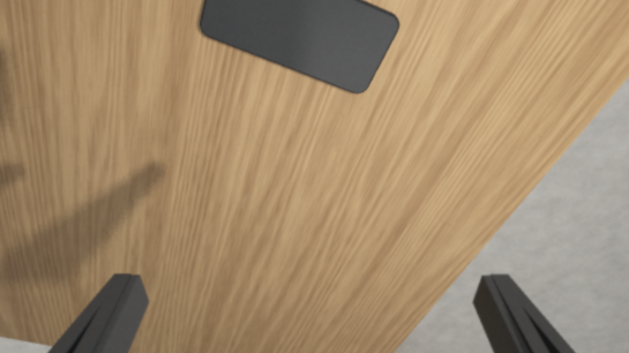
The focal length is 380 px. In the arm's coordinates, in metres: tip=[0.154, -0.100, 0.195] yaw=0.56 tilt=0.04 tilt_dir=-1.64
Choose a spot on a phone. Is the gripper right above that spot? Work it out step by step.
Phone: pixel (294, 20)
Spot straight below the gripper: (317, 18)
Error right in the image: about -0.019 m
Error up in the image: about -0.001 m
Image right, in the arm's axes = (cos(yaw), sin(yaw)) = (cos(0.56), sin(0.56)) = (0.847, 0.531)
Image up, in the arm's axes = (-sin(yaw), cos(yaw)) = (-0.531, 0.847)
Move = error right * image right + error up * image up = -0.019 * (0.847, 0.531) + (-0.001) * (-0.531, 0.847) = (-0.016, -0.011) m
Goal = tip + move = (0.154, -0.100) + (-0.016, -0.011) = (0.138, -0.111) m
Distance to move = sqrt((-0.016)^2 + (-0.011)^2) = 0.019 m
Lined up (within 0.02 m)? 0.019 < 0.02, so yes
